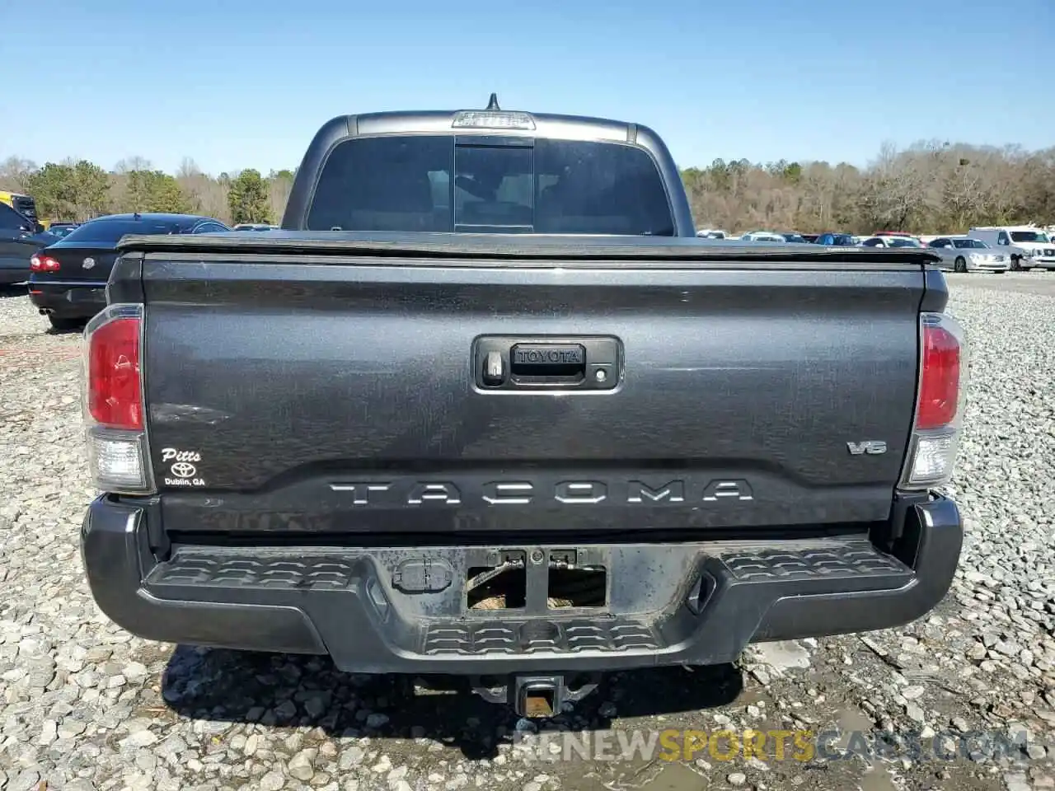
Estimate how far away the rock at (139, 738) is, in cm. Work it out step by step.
Endpoints: (121, 745), (155, 734)
Actual size ≈ 12.1 cm
Apparent size = √((155 - 121)² + (745 - 734)²) = 36 px
Focal length ≈ 780 px
Depth = focal length × actual size / apparent size = 780 × 12.1 / 36 = 262.2 cm
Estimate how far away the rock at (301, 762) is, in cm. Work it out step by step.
Endpoints: (302, 749), (302, 781)
Actual size ≈ 10.4 cm
Apparent size = 781 - 749 = 32 px
Depth = focal length × actual size / apparent size = 780 × 10.4 / 32 = 253.5 cm
